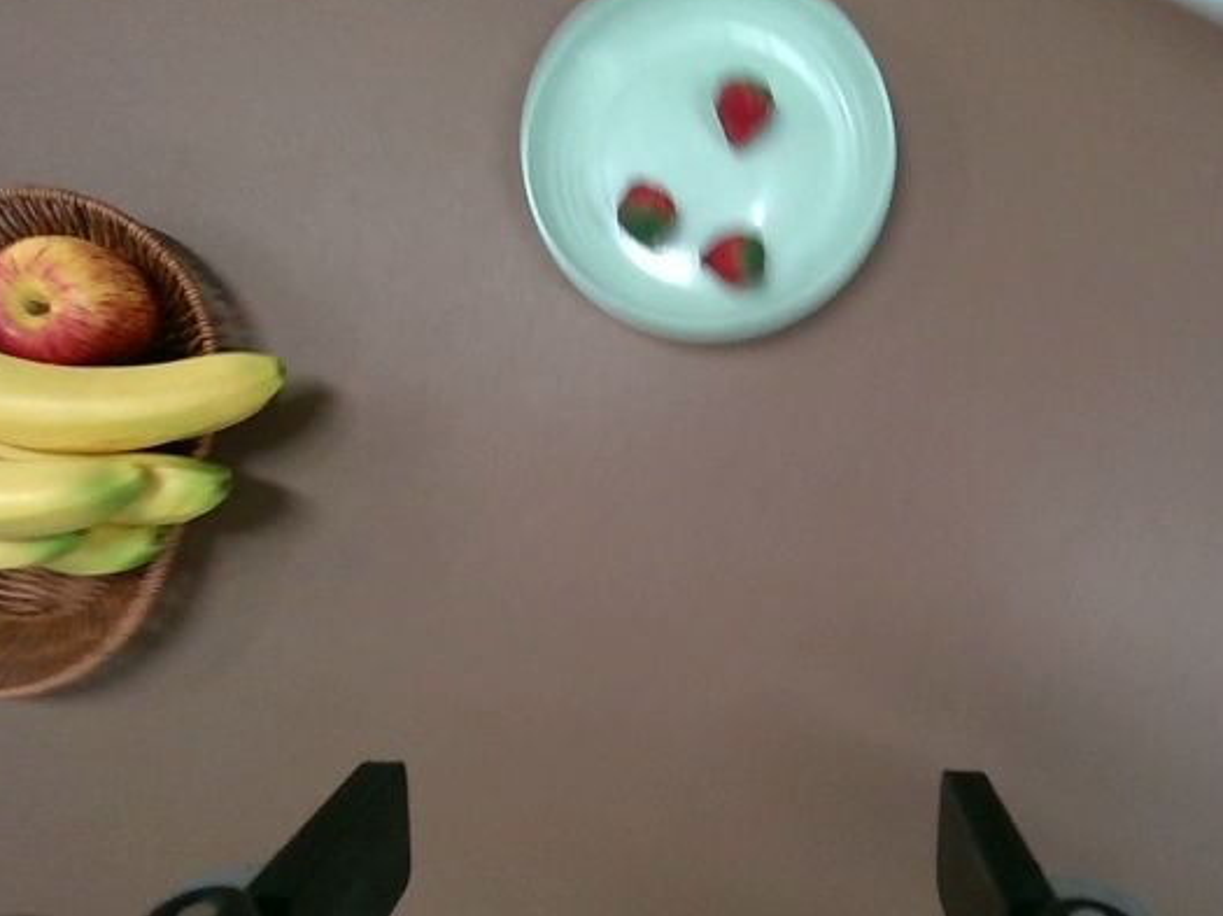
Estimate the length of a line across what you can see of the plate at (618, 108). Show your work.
Physical size ≈ 19.9 cm
Endpoints: (522, 148), (895, 148)
Size in pixels = 895 − 522 = 373 px
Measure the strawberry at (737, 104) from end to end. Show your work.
Physical size ≈ 3.1 cm
Endpoints: (719, 86), (762, 129)
Size in pixels = √((762 − 719)² + (129 − 86)²) = 61 px
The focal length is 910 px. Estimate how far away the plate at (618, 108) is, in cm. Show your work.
Depth = focal length × physical size / size in pixels = 910 × 19.9 / 373 = 48.5 cm
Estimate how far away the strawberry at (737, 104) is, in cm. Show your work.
Depth = focal length × physical size / size in pixels = 910 × 3.1 / 61 = 46.2 cm
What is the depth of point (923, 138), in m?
0.50
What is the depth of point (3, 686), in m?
0.49
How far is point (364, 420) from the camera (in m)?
0.51
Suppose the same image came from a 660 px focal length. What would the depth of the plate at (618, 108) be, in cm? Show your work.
Depth = focal length × physical size / size in pixels = 660 × 19.9 / 373 = 35.2 cm
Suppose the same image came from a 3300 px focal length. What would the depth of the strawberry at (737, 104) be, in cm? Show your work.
Depth = focal length × physical size / size in pixels = 3300 × 3.1 / 61 = 167.7 cm
